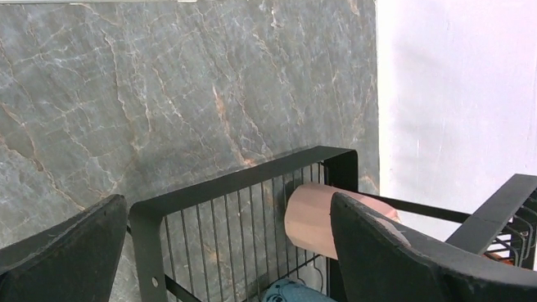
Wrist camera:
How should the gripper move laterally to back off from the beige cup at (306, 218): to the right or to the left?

Left.

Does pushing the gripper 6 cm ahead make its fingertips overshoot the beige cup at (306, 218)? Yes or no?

No.

